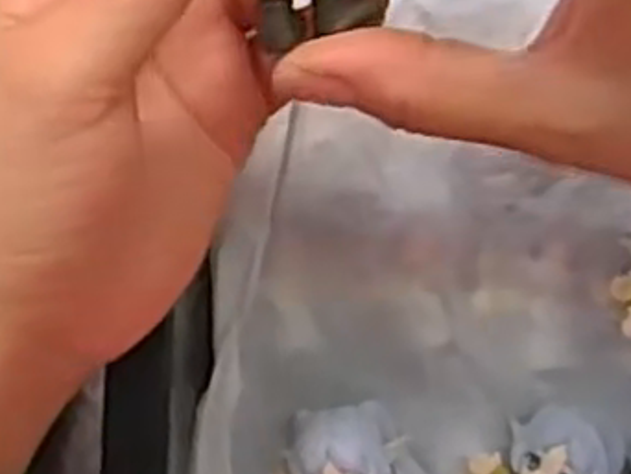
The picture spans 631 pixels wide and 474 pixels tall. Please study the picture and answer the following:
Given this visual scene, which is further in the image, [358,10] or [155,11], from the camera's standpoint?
[358,10]

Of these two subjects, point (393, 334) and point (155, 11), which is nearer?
point (155, 11)

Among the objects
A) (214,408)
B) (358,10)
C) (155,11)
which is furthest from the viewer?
(214,408)

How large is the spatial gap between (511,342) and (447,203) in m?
0.046

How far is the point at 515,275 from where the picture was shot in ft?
1.264

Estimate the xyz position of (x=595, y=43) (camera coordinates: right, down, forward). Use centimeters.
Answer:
(5.3, -3.7, 24.5)

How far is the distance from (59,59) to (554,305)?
0.200 metres

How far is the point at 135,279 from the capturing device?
27.5 centimetres

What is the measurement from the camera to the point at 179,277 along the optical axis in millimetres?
291

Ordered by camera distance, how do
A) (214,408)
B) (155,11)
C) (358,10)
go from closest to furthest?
(155,11)
(358,10)
(214,408)

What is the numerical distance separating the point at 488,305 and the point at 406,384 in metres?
0.034

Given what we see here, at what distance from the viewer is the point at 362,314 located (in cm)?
38.4

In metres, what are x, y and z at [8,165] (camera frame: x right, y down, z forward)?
(-0.057, -0.013, 0.237)

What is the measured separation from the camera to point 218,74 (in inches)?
11.32

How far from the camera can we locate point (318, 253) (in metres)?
0.382

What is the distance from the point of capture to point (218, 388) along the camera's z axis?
14.37 inches

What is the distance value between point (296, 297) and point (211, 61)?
0.373 feet

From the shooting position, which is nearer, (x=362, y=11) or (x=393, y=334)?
(x=362, y=11)

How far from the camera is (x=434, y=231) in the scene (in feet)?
1.258

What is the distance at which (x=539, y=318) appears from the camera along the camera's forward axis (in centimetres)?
38.4

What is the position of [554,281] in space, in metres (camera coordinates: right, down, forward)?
(0.071, 0.013, 0.384)

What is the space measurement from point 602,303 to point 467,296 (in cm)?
4.0

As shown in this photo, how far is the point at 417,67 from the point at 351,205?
0.132m
